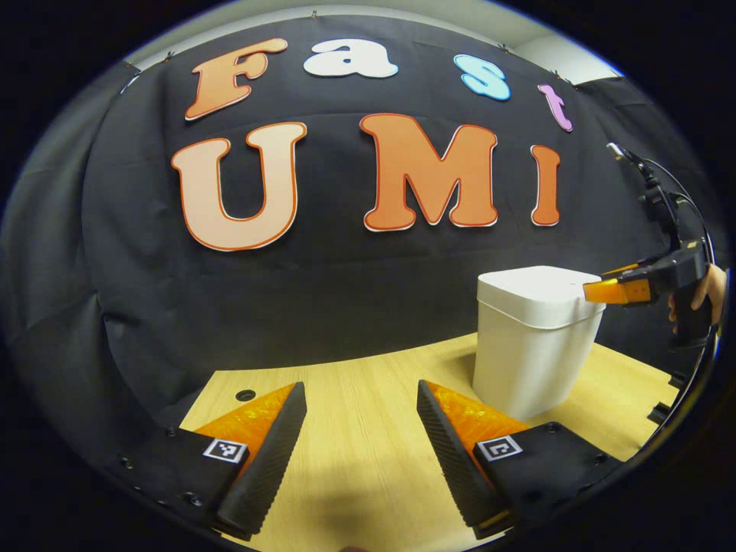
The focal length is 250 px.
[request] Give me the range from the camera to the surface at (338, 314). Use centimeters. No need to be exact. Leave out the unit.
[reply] 57
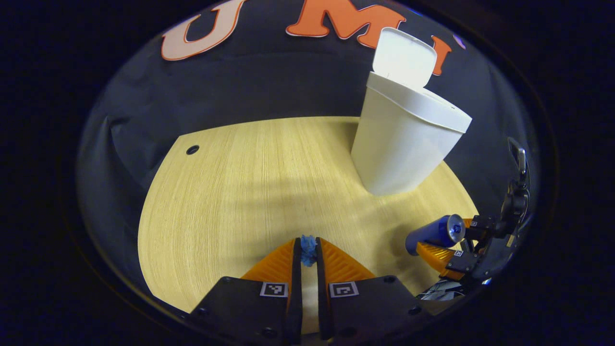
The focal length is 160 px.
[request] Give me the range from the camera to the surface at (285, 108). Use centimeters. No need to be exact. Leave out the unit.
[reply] 44
